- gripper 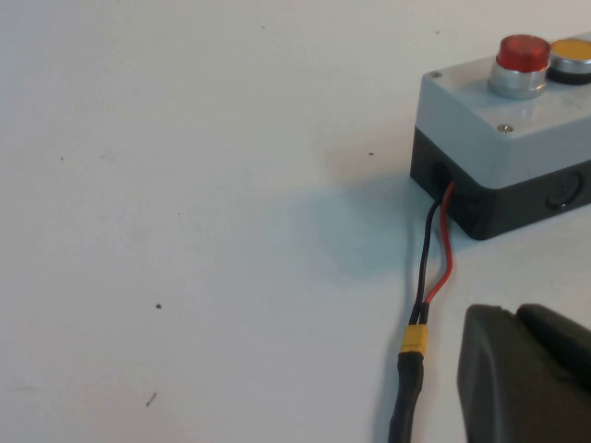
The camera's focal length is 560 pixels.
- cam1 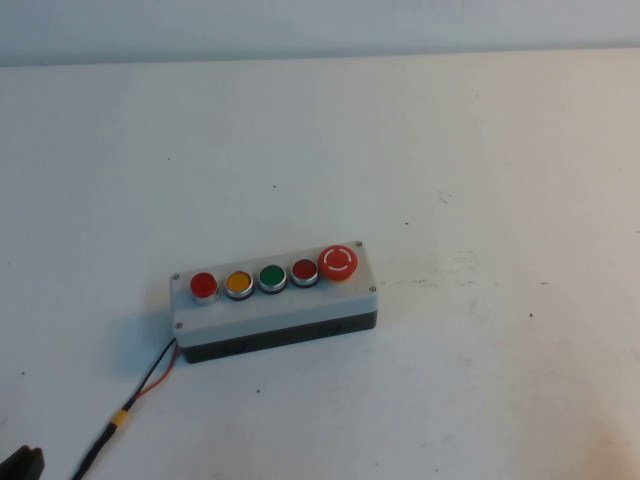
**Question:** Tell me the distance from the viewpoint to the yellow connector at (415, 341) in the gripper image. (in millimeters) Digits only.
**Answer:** 253

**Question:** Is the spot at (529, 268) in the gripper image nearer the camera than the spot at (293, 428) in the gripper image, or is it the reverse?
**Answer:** spot at (293, 428) in the gripper image

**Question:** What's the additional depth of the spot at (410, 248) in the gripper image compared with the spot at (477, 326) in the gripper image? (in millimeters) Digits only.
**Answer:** 200

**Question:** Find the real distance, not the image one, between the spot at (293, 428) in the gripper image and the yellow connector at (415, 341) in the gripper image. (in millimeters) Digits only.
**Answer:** 67

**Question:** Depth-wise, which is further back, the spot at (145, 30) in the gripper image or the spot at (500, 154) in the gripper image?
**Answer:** spot at (145, 30) in the gripper image

